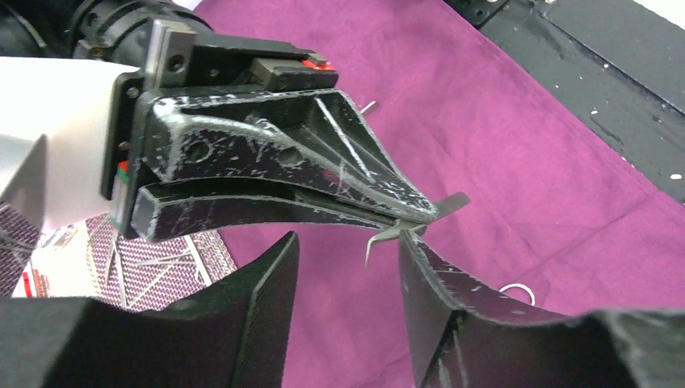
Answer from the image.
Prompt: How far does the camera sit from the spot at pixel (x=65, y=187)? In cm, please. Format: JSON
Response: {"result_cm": 11.2}

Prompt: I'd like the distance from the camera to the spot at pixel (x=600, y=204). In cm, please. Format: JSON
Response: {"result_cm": 28.5}

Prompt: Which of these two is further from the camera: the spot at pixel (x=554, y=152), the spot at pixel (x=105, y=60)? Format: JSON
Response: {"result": "spot at pixel (x=554, y=152)"}

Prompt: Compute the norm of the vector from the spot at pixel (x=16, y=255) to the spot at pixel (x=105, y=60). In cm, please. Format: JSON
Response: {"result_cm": 7.8}

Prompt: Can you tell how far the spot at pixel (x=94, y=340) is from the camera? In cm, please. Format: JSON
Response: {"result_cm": 3.2}

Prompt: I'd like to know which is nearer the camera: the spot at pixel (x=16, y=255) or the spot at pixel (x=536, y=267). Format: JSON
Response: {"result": "spot at pixel (x=16, y=255)"}

